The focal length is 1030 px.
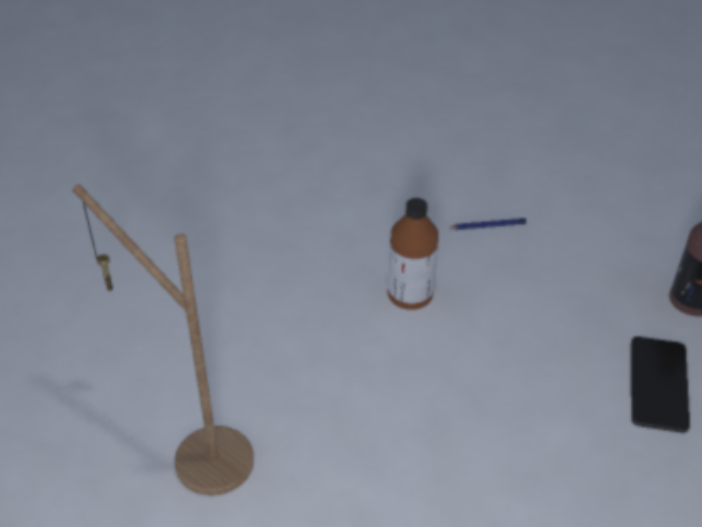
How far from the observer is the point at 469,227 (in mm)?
1621

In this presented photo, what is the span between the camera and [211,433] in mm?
1257

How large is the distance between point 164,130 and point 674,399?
3.143 feet

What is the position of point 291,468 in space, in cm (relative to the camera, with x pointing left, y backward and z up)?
(7.7, -130.7, -26.2)

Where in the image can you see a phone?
(660,384)

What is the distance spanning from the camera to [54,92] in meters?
1.879

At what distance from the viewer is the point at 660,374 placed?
55.60 inches

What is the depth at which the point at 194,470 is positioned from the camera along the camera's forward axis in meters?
1.287

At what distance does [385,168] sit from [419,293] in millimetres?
325

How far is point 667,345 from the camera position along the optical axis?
57.04 inches

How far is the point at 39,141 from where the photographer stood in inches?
69.98

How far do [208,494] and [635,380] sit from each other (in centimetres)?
59.2

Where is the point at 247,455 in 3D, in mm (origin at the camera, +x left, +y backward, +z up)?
(132, -1304, -244)

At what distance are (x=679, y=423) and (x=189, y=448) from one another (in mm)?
638

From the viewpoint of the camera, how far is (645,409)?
1.369 meters
